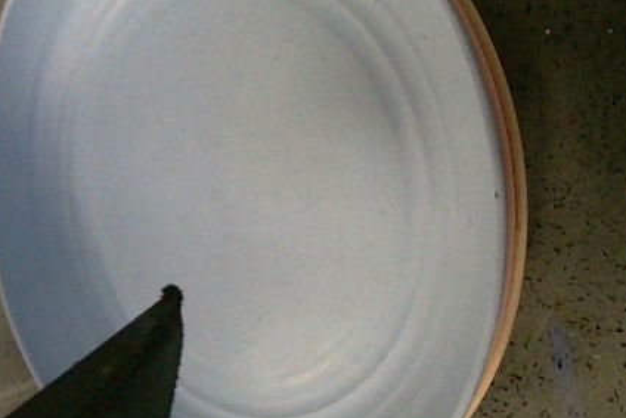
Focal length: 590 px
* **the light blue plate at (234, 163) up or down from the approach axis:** Down.
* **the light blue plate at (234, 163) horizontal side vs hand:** Left.
